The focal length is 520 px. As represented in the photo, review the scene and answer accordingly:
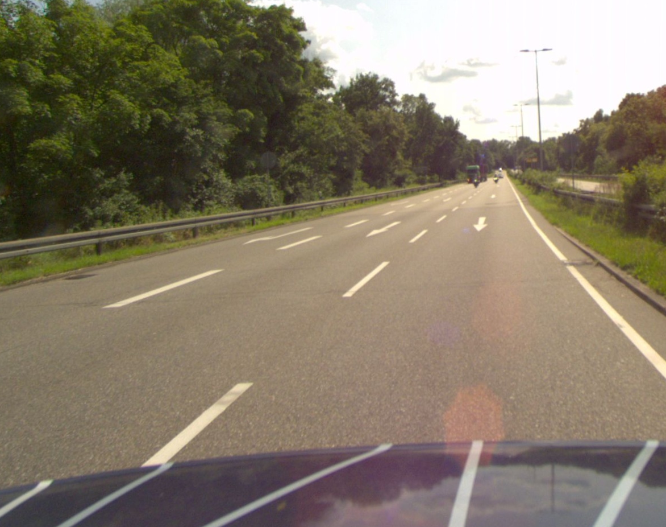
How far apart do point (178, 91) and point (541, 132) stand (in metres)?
22.5

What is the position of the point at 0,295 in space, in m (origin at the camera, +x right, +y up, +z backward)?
(-5.64, -0.42, -11.55)

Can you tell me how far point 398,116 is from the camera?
180 ft

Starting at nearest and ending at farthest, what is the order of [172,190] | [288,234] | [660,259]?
[660,259] → [288,234] → [172,190]

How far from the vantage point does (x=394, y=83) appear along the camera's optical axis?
61.8m

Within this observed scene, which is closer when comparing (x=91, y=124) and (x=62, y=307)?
(x=62, y=307)

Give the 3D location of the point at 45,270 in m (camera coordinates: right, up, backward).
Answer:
(-6.15, 0.01, -14.23)

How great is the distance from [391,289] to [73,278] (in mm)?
7802

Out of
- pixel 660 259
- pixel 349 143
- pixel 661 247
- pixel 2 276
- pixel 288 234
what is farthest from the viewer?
pixel 349 143

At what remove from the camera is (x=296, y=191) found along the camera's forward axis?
1396 inches

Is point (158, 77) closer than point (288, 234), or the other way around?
point (288, 234)

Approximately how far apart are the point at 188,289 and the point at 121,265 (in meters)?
4.96

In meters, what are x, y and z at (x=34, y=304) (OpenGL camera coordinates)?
(-4.68, -0.55, -10.57)

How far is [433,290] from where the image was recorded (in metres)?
7.84

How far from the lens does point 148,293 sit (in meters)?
10.3

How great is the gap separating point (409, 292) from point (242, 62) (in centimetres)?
2954

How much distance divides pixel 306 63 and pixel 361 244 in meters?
23.9

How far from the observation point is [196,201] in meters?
26.0

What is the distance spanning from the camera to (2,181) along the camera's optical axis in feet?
67.2

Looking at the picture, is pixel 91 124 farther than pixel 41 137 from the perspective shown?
Yes

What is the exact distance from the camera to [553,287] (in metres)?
7.41

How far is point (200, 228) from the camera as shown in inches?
721

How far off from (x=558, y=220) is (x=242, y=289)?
10.7 metres
